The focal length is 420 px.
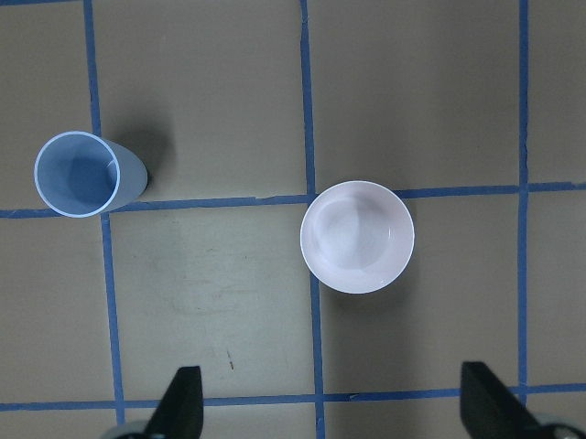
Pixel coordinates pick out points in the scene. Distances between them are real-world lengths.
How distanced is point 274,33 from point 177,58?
0.11 meters

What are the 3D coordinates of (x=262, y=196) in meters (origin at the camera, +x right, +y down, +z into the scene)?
(-0.038, -0.029, 0.486)

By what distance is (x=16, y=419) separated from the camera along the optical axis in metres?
0.51

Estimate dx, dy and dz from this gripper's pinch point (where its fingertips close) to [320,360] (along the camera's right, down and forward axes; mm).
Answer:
(17, 107, 340)

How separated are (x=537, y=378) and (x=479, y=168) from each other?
257mm

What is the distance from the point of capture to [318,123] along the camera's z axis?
0.48 meters

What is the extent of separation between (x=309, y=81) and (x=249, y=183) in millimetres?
132

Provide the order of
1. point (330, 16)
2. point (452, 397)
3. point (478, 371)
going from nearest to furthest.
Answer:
point (478, 371)
point (330, 16)
point (452, 397)

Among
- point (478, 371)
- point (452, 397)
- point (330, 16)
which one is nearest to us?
point (478, 371)

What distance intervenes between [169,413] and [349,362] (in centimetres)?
41.3

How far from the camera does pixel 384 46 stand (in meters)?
0.47

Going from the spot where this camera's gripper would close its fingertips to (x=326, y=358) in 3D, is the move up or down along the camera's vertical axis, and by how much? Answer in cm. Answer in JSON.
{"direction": "down", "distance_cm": 10.4}

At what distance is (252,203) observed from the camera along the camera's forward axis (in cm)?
48.6

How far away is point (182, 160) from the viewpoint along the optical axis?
485 mm

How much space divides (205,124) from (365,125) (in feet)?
0.59

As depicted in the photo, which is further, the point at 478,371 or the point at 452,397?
the point at 452,397

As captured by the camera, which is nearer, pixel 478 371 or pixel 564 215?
pixel 478 371

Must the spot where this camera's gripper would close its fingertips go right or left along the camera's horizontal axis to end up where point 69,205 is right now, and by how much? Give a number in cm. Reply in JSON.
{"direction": "left", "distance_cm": 23.0}

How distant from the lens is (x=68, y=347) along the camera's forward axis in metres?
0.50

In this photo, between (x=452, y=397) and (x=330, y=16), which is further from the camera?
(x=452, y=397)

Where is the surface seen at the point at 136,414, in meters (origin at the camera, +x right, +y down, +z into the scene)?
(-0.190, 0.233, 0.509)

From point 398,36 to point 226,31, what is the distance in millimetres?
191

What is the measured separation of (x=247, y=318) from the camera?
1.633ft

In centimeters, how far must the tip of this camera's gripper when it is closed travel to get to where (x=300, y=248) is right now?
33.0

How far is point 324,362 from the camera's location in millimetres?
500

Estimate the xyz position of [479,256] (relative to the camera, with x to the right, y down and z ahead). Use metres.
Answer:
(0.211, 0.040, 0.487)

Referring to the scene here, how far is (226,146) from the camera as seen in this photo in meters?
0.48
